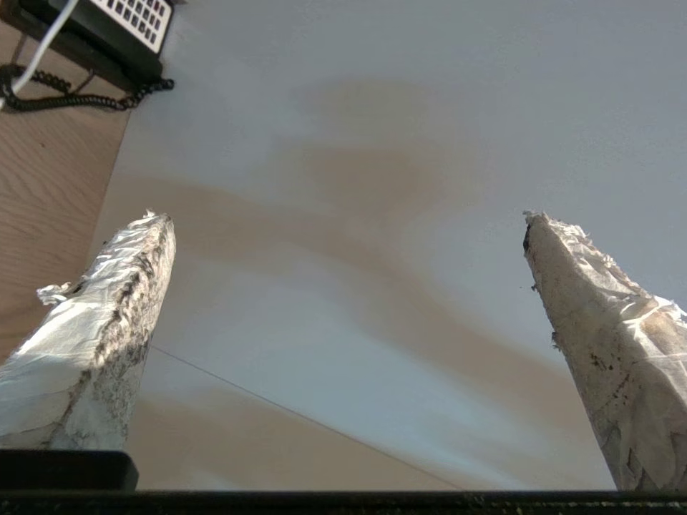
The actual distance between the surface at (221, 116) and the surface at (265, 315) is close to 29cm.
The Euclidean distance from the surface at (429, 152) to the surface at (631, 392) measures 46cm.
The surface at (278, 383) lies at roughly 55cm from the camera.
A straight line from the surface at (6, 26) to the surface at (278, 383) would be 56cm long.
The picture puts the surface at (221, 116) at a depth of 64cm.
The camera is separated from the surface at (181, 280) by 63cm.
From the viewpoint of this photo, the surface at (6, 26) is 55cm away.
